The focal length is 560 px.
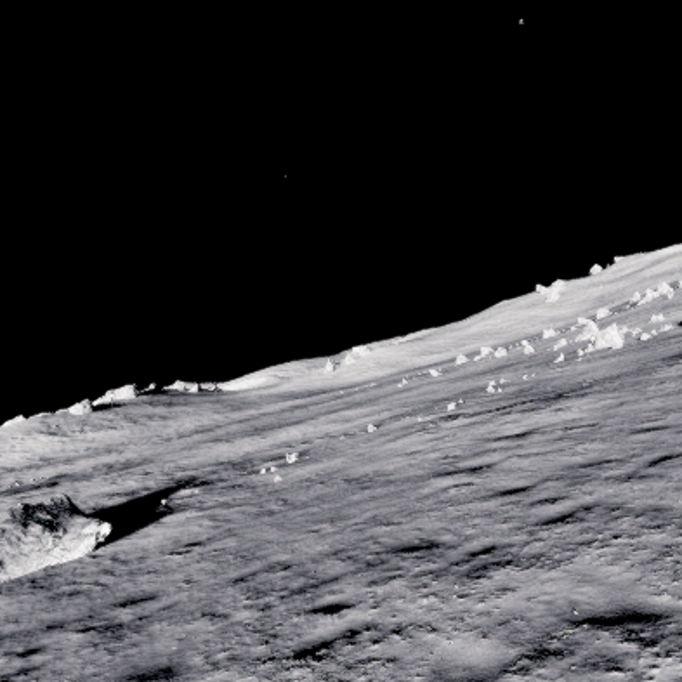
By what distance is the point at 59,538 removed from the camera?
17.9 metres

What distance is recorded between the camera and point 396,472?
15652 millimetres

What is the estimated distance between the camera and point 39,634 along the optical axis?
10.8 metres

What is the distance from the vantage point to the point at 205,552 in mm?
13440

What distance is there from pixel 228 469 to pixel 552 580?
79.7 feet

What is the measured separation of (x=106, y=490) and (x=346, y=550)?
992 inches

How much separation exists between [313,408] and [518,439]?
125 feet

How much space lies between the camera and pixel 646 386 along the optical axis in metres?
17.4

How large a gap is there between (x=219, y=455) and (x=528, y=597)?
30.5m

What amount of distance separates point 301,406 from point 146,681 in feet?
169

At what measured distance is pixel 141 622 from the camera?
9.75 metres

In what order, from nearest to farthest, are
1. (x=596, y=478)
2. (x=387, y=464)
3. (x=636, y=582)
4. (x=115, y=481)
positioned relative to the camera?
(x=636, y=582), (x=596, y=478), (x=387, y=464), (x=115, y=481)

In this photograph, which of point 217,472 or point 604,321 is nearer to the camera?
point 217,472

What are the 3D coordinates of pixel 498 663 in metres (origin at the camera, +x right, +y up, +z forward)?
(1.53, -3.12, 5.11)

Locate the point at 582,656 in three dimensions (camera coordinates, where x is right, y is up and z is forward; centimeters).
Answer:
(222, -291, 479)

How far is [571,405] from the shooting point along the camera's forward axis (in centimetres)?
1793

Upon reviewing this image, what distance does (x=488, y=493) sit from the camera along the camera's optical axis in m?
10.7

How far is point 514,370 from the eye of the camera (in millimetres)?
37836

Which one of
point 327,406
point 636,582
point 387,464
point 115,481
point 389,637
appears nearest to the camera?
point 636,582

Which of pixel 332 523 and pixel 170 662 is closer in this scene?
pixel 170 662

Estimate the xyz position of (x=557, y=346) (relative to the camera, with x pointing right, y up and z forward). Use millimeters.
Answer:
(19135, -623, 46899)

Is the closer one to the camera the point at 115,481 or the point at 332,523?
the point at 332,523

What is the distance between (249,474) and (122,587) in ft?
42.2
